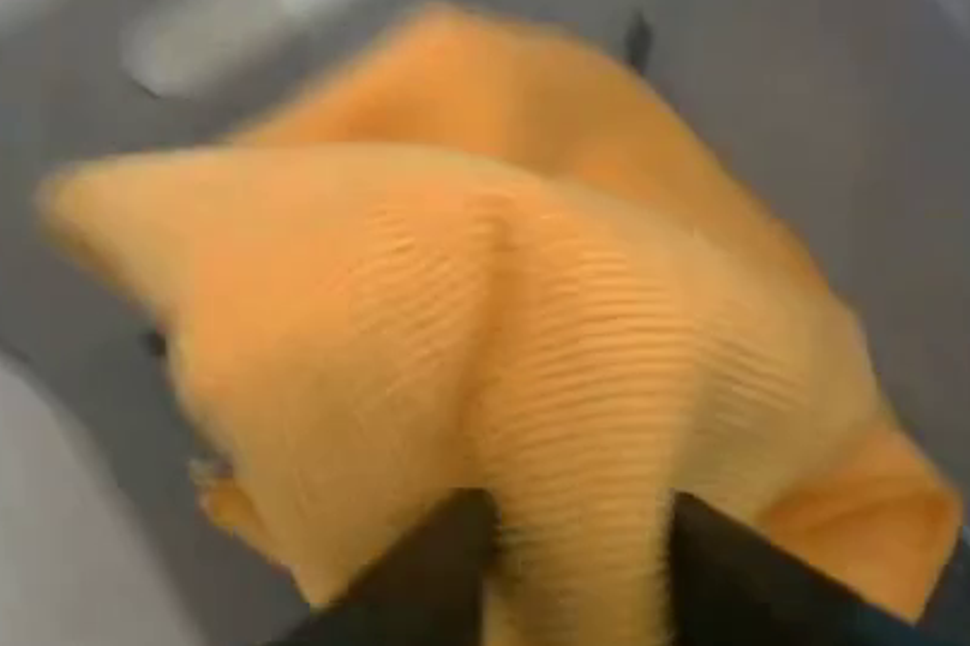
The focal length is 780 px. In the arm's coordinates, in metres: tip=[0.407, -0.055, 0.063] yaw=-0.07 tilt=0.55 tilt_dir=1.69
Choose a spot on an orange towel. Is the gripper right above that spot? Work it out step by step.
Orange towel: at (563, 407)
Spot straight below the gripper: (581, 517)
Offset right in the image ≈ -0.002 m
Offset up in the image ≈ 0.013 m
Image right, in the arm's axes = (cos(yaw), sin(yaw)) = (cos(-0.07), sin(-0.07)) = (0.998, -0.070)
Image up, in the arm's axes = (-sin(yaw), cos(yaw)) = (0.070, 0.998)
Move = offset right * image right + offset up * image up = -0.002 * (0.998, -0.070) + 0.013 * (0.070, 0.998) = (-0.001, 0.013) m
New position = tip + move = (0.407, -0.055) + (-0.001, 0.013) = (0.406, -0.042) m
Length of the move = sqrt((-0.001)^2 + 0.013^2) = 0.013 m
Lined up (within 0.02 m)? 0.013 < 0.02, so yes
